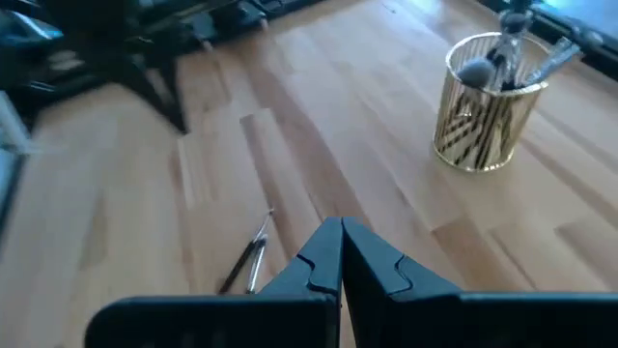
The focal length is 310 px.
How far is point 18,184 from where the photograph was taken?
427mm

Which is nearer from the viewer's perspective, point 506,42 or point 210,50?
point 506,42

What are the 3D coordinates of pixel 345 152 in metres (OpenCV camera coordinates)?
(0.034, -0.026, 0.359)

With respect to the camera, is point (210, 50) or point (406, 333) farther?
point (210, 50)

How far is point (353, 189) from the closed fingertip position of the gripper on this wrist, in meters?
0.22

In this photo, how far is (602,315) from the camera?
3.5 centimetres

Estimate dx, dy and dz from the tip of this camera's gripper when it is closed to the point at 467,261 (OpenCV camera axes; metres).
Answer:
(0.120, 0.055, 0.157)

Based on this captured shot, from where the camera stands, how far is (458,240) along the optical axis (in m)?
0.28

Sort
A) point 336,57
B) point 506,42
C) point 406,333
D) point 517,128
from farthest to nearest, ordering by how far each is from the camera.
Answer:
point 336,57
point 517,128
point 506,42
point 406,333

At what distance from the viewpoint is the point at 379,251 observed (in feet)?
0.25

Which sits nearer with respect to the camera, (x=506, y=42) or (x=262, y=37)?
(x=506, y=42)

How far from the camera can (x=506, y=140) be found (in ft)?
0.94

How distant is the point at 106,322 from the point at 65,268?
39.6 centimetres

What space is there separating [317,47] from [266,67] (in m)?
0.08

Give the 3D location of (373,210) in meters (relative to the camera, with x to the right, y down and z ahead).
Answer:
(0.057, 0.035, 0.310)

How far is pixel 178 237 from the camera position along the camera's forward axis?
33.2cm

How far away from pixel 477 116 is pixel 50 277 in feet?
1.49

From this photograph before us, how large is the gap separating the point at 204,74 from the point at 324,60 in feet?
0.64

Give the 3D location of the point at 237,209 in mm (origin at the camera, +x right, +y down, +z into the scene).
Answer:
(-84, 37, 339)

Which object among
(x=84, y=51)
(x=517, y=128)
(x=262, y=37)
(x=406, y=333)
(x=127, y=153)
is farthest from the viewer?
(x=262, y=37)

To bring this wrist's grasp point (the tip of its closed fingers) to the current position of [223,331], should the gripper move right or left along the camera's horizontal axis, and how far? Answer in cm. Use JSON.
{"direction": "left", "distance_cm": 2.1}

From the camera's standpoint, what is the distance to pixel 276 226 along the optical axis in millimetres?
318

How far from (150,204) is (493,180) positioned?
0.37 meters

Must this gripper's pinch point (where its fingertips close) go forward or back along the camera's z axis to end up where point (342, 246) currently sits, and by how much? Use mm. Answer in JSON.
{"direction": "back", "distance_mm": 27}

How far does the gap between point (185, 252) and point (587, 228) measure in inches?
14.54

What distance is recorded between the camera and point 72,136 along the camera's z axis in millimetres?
468

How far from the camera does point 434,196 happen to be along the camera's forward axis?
0.31 meters
